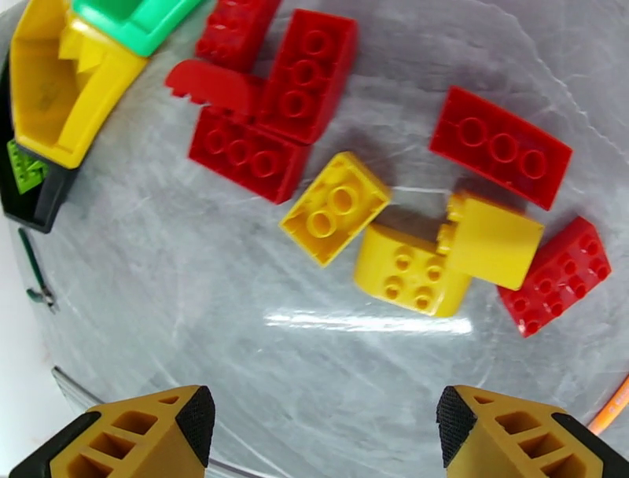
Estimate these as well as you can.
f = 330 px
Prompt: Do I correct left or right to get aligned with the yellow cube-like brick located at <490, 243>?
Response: Right

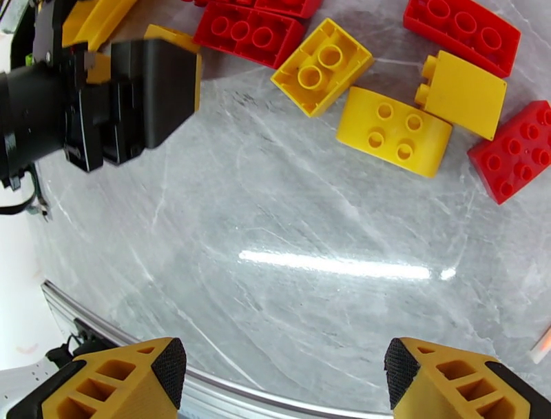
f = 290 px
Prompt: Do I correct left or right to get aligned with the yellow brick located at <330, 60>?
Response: Right

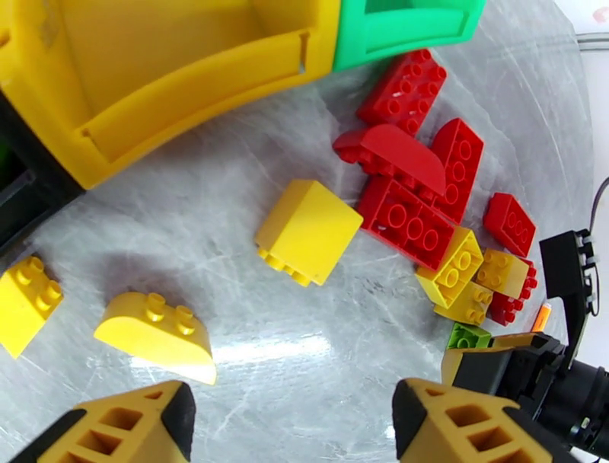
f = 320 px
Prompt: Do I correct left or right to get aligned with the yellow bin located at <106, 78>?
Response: Left

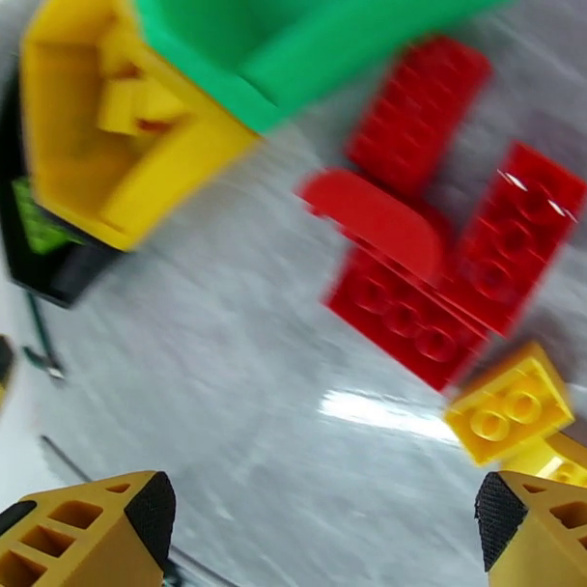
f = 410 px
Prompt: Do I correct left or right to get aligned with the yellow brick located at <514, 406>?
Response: Right

